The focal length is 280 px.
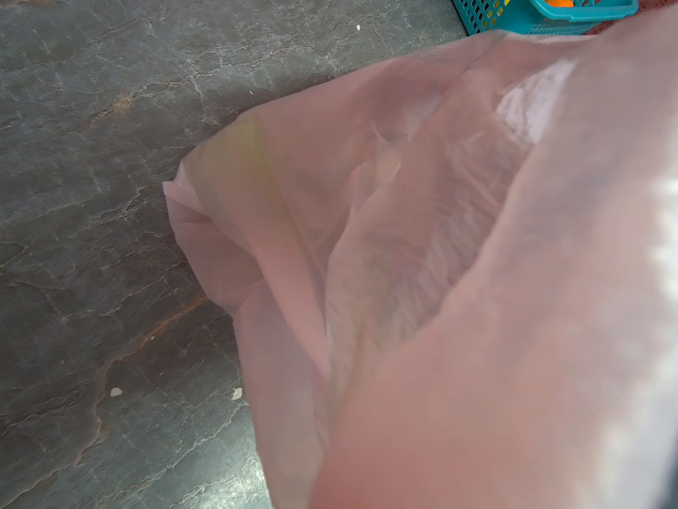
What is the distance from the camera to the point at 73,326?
0.214 metres

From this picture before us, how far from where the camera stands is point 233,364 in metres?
0.238

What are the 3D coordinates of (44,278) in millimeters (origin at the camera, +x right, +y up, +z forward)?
(-207, -16, 216)

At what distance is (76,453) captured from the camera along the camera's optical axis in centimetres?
20.1

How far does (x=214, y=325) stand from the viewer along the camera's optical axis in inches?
9.42

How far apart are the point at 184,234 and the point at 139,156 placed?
7.4cm

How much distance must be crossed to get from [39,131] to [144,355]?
179 millimetres

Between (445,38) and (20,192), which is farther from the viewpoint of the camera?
(445,38)

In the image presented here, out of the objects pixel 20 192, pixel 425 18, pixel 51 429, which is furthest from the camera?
pixel 425 18

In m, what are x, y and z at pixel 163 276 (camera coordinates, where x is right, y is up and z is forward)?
(-0.138, -0.016, 0.237)

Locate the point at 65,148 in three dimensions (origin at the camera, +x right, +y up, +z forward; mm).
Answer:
(-211, 77, 236)

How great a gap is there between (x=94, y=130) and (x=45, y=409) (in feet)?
0.634

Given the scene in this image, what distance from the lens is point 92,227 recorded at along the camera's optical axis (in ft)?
0.755

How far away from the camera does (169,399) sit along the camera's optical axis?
221 mm

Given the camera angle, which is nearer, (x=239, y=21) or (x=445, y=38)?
(x=239, y=21)

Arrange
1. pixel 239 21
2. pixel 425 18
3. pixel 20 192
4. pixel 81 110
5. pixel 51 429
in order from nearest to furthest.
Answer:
pixel 51 429, pixel 20 192, pixel 81 110, pixel 239 21, pixel 425 18

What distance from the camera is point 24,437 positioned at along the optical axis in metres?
0.196

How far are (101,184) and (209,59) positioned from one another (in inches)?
5.84

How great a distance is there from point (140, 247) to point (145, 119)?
4.19 inches

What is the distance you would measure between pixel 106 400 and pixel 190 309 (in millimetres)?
74

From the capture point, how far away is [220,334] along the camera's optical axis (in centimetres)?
23.9

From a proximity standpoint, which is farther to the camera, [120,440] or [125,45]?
[125,45]

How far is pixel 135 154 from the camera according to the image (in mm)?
249
